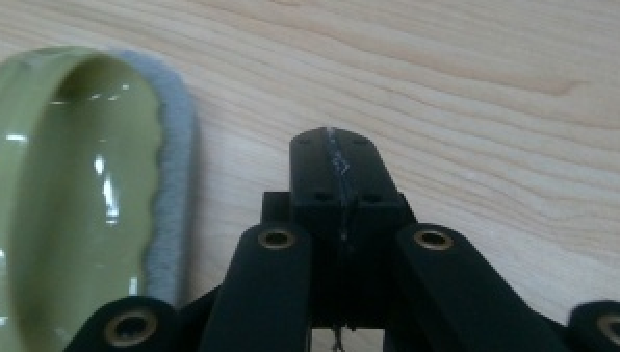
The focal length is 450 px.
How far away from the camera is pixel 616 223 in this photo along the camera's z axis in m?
0.172

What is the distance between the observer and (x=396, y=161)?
0.179 m

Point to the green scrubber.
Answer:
(30,219)

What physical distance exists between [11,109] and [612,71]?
0.241 m

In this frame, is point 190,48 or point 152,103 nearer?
point 152,103

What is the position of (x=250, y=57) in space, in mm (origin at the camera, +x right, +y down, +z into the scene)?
(-27, -54, 202)

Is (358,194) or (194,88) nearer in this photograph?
(358,194)

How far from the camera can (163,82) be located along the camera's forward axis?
182 mm

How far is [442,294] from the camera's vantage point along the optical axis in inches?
2.46

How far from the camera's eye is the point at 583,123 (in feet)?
0.638

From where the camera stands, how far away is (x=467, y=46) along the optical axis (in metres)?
0.214

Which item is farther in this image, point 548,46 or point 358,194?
point 548,46

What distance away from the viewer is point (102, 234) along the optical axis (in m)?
0.131

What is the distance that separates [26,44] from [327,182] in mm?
185

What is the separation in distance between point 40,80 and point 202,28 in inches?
3.98

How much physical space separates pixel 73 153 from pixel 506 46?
0.192 metres

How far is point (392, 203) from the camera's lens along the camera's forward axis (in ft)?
0.268

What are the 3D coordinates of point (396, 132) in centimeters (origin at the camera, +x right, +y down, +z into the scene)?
(3.5, -1.8, 18.6)
